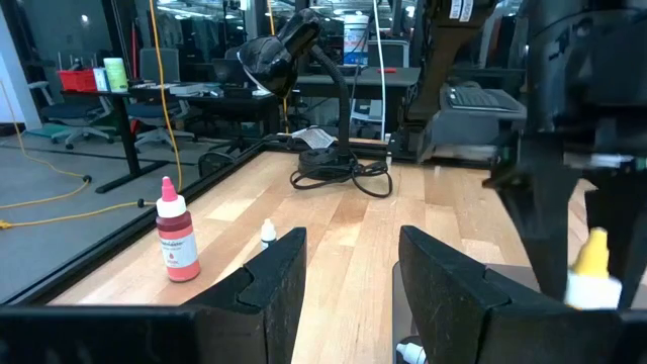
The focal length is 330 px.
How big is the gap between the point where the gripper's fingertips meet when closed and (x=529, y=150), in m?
0.125

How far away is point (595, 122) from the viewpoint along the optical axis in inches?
6.73

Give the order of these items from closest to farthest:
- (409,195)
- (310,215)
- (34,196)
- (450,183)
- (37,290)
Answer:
(37,290) < (310,215) < (409,195) < (450,183) < (34,196)

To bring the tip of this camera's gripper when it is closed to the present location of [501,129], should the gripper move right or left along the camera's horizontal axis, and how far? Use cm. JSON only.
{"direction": "right", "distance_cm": 8.4}

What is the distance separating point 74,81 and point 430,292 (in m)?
2.916

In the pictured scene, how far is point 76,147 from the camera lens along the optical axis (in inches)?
142.54

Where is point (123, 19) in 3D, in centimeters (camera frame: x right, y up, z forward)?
(-218.3, 178.5, 348.7)

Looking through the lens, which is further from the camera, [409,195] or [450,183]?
[450,183]

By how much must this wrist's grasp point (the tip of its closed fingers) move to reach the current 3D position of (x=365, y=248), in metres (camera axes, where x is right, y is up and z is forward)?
(0.041, -0.064, 0.325)

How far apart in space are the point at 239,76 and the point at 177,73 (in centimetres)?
98.3

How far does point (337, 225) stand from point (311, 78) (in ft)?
2.512

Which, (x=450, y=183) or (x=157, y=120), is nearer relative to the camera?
(x=450, y=183)

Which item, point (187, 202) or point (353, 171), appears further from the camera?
point (353, 171)

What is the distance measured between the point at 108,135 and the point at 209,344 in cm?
459.1

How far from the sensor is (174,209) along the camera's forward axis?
0.337 meters

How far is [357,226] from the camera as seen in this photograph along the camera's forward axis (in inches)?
19.10

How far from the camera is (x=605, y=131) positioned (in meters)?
0.170

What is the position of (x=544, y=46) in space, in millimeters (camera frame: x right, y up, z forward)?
(130, 83, 193)

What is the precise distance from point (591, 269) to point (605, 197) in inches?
1.86

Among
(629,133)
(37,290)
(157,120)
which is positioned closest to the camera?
(629,133)

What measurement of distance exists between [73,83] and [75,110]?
1678 mm

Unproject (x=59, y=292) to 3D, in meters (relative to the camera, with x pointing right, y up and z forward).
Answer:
(-0.283, -0.114, 0.343)

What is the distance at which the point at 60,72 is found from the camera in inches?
87.71

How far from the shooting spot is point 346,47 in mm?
1433

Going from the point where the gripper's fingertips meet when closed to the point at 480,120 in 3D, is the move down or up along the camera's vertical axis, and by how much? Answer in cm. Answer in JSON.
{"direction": "up", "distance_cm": 5.4}

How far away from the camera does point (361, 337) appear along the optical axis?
0.301 metres

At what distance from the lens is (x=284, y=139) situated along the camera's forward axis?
85.7 centimetres
